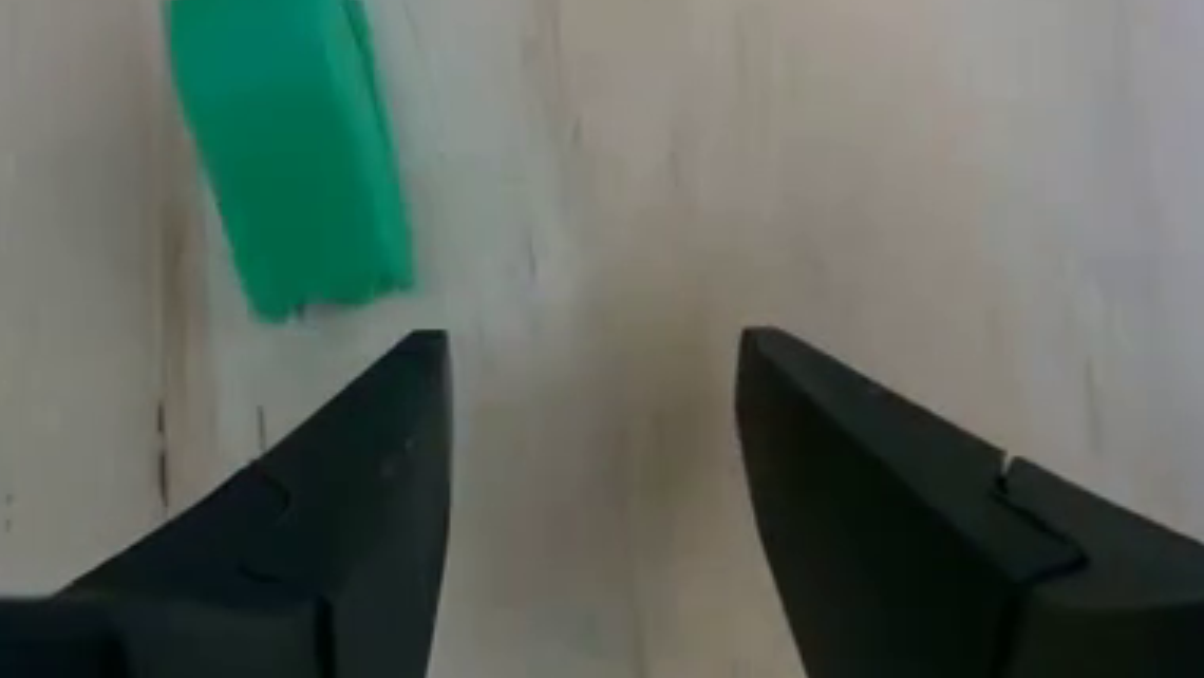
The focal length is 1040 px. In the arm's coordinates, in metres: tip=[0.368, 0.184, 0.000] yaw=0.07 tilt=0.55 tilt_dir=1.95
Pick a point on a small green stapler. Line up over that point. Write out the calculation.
Small green stapler: pixel (293, 131)
Going straight down, the gripper lands at: (625, 389)
Error right in the picture: about -0.033 m
Error up in the picture: about 0.027 m
Picture right, in the arm's axes = (cos(yaw), sin(yaw)) = (cos(0.07), sin(0.07)) = (0.998, 0.070)
Picture up, in the arm's axes = (-sin(yaw), cos(yaw)) = (-0.070, 0.998)
Move = error right * picture right + error up * picture up = -0.033 * (0.998, 0.070) + 0.027 * (-0.070, 0.998) = (-0.035, 0.025) m
Goal = tip + move = (0.368, 0.184) + (-0.035, 0.025) = (0.333, 0.209) m
Distance to move = sqrt((-0.035)^2 + 0.025^2) = 0.043 m
Already lined up (within 0.02 m)? 0.043 >= 0.02, so no
